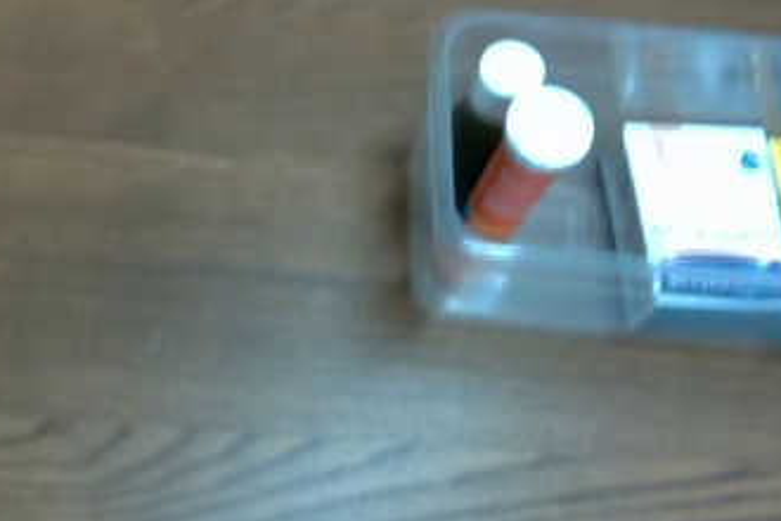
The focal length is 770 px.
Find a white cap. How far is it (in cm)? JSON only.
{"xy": [550, 121], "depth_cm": 29.8}
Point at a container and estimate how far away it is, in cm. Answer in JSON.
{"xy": [566, 278], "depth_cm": 35.4}
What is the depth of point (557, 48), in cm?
38.0
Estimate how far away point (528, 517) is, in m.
0.38
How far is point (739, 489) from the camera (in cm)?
39.1
